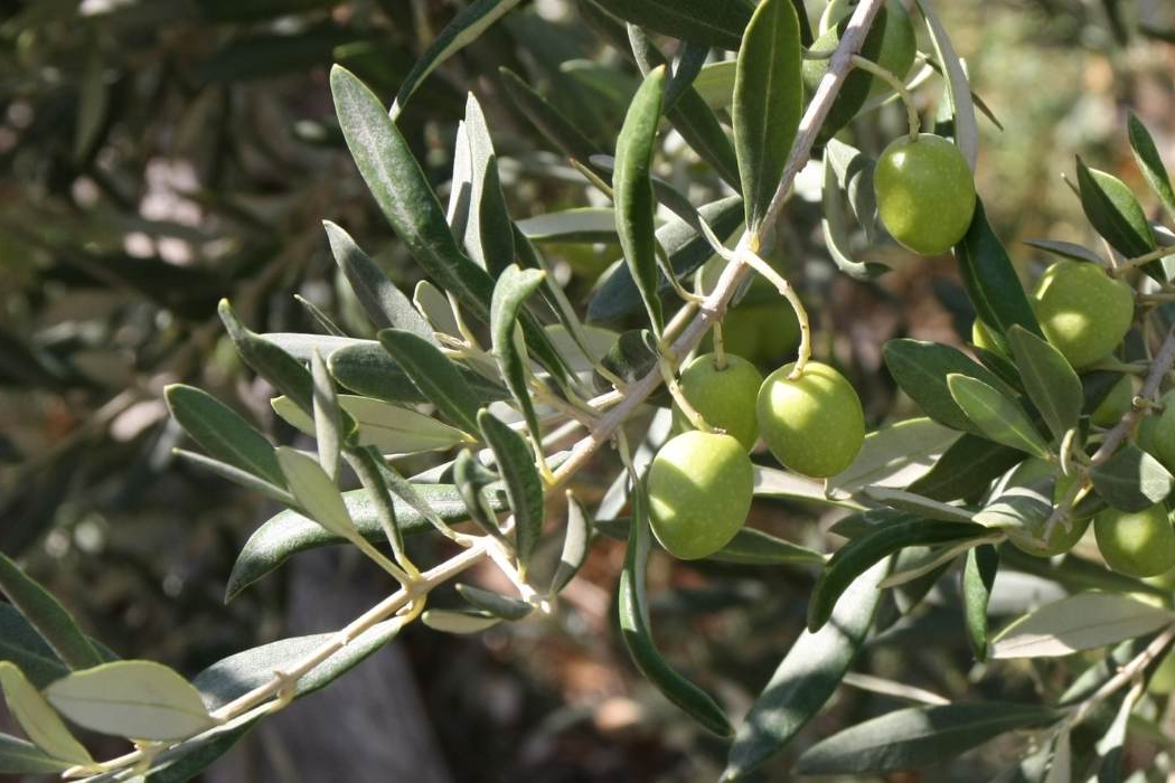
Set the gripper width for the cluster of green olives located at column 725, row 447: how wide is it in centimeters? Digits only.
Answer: 3.9
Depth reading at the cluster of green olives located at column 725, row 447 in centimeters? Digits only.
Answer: 35.2
